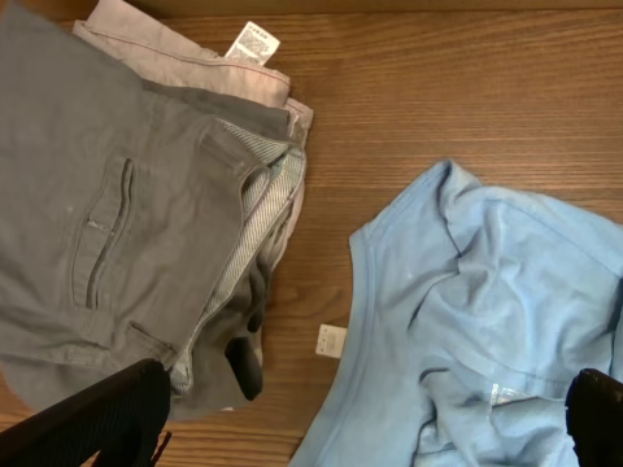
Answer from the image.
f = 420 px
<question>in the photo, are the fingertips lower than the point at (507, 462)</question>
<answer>No.</answer>
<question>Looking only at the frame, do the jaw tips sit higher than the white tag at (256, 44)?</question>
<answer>No.</answer>
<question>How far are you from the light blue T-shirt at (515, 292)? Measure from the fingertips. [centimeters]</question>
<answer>28.5 cm from the fingertips.</answer>
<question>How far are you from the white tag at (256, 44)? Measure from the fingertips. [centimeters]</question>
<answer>38.0 cm from the fingertips.</answer>
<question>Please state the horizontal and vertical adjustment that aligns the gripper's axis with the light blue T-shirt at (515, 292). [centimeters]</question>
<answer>Go 12.1 cm right and 12.6 cm down.</answer>
